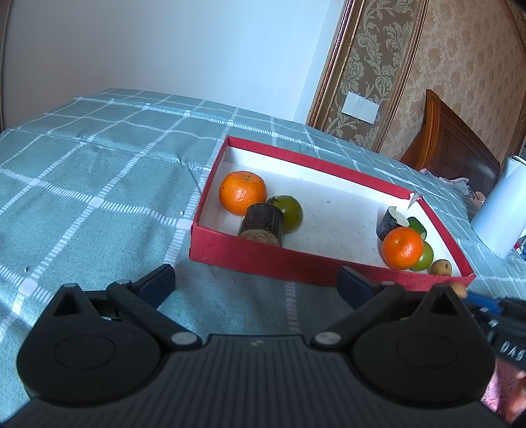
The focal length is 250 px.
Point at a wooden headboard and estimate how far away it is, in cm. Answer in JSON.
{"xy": [446, 147], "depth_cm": 102.2}
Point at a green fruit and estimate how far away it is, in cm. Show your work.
Pixel: (291, 208)
Opposite edges: (279, 195), (297, 228)
Size in pixels = sqrt((297 - 279)^2 + (228 - 195)^2) = 38 px
True size ≈ 3.3 cm
Distance = focal length * true size / size in pixels = 250 * 3.3 / 38 = 21.7 cm
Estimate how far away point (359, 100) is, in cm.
82.0
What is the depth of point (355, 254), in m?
0.227
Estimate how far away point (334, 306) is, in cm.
17.0
